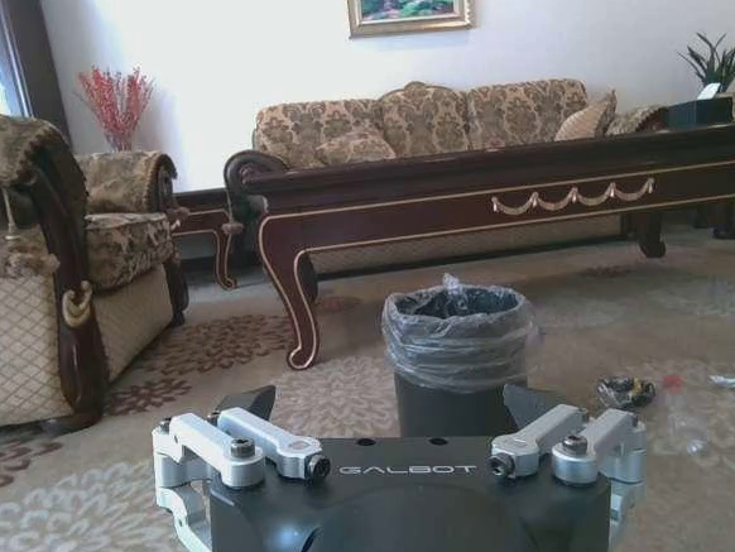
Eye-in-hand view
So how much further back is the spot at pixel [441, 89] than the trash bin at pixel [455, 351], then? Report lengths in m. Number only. 2.34
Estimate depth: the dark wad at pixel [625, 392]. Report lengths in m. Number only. 0.91
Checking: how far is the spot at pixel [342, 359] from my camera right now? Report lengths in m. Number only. 1.35
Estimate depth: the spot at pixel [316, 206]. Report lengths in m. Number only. 1.24
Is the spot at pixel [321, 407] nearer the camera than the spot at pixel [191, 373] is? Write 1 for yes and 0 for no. 1
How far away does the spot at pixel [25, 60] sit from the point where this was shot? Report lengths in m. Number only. 2.66
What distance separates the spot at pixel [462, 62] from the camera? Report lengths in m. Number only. 3.26
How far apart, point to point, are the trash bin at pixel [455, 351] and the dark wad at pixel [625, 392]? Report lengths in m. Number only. 0.42
